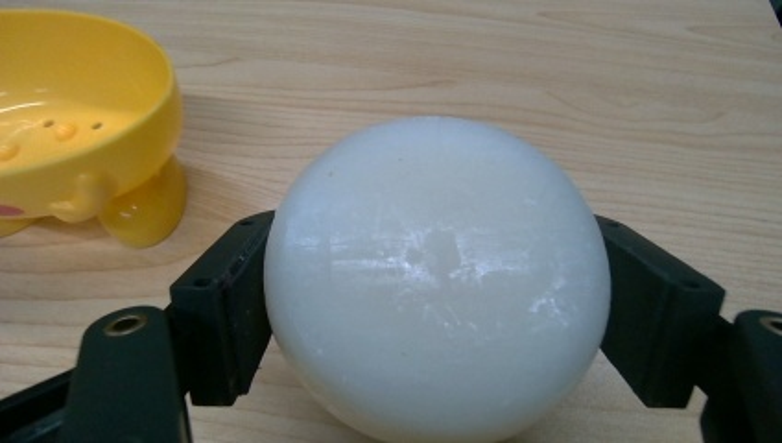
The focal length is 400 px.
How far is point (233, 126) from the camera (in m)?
0.18
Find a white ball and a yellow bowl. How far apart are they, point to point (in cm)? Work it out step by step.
White ball: pixel (438, 281), depth ≈ 6.7 cm
Yellow bowl: pixel (91, 100), depth ≈ 15.8 cm
Gap in the image plane ≈ 13.9 cm
Depth gap = 15.8 - 6.7 = 9.1 cm
Straight-line distance = sqrt(gap in the image plane^2 + depth gap^2) = sqrt(13.9^2 + 9.1^2) = 16.6 cm
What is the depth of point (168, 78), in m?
0.12
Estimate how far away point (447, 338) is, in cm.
6.4
